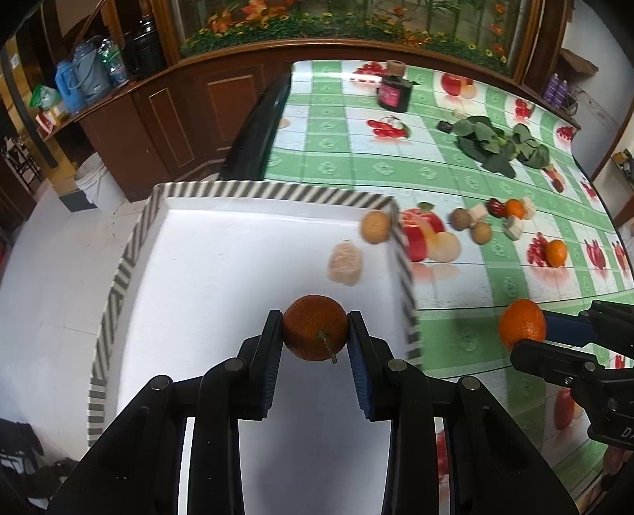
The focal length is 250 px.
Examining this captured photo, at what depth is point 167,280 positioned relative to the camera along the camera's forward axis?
0.186 m

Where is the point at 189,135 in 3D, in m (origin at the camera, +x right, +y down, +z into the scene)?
(-0.690, -0.670, 1.118)

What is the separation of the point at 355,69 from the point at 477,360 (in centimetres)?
52.2

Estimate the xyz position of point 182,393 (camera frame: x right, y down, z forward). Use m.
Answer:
(-0.045, 0.046, 0.066)

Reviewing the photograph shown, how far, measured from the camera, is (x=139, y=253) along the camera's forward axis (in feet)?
0.578

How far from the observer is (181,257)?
0.198 metres

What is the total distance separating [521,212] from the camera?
230mm

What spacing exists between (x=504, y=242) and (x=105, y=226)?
188.8cm

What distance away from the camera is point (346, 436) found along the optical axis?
14.0 centimetres

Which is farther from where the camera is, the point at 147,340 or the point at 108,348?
the point at 147,340

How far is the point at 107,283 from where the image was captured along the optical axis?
0.998 m

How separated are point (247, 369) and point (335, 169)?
253mm

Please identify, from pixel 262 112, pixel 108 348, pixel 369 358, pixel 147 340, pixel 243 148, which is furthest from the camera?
pixel 262 112

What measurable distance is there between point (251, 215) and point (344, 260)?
0.321 ft

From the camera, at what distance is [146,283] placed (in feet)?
0.594

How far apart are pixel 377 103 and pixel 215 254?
0.382 meters

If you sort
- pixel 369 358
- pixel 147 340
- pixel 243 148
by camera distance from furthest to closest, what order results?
pixel 243 148 → pixel 147 340 → pixel 369 358

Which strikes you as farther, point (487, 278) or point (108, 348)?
point (487, 278)

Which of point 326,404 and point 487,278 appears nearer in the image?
point 326,404

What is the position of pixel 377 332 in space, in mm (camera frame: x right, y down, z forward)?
(47, 57, 182)

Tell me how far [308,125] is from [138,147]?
1.177 meters

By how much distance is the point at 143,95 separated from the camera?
757 millimetres

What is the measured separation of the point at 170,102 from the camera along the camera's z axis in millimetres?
894
